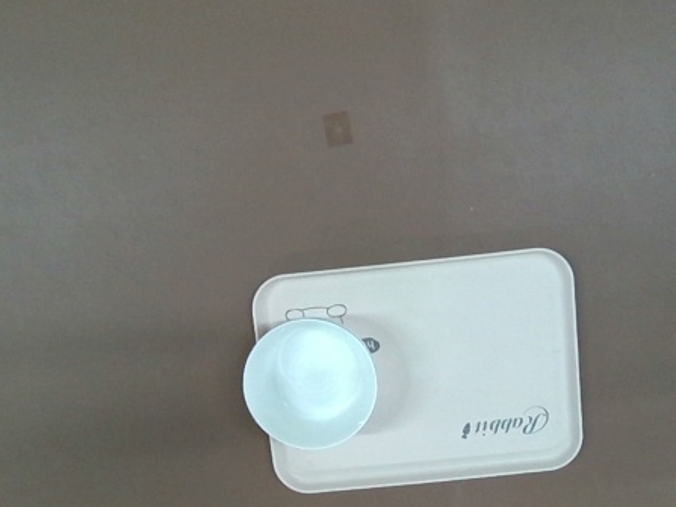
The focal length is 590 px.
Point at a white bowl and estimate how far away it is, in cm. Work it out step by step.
Location: (310, 371)
Edges: (244, 384), (377, 384)
Span in pixels = 377 − 244 = 133 px
Real span ≈ 11.9 cm
Depth = focal length × real span / span in pixels = 590 × 11.9 / 133 = 52.8 cm
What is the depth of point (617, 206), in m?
0.548
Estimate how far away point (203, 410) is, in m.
0.584
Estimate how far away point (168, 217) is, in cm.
55.8
